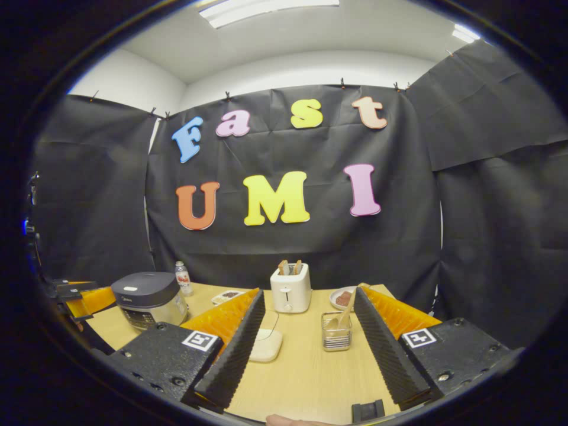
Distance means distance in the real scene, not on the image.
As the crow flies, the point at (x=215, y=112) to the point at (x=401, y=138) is 122 centimetres.
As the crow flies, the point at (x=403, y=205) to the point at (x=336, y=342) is 81 centimetres.
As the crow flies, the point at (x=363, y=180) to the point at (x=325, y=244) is 42 centimetres.
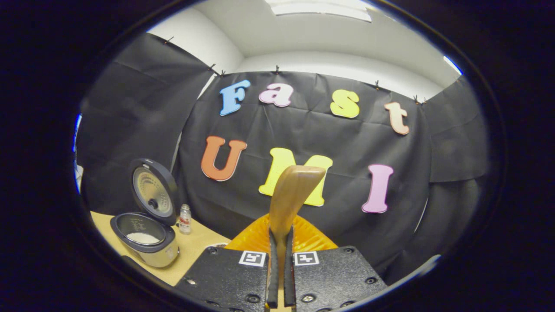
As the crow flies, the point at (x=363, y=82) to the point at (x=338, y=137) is 63 centimetres.
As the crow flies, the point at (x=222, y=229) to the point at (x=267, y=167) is 52 centimetres.
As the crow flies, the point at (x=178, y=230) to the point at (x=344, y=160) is 99 centimetres.
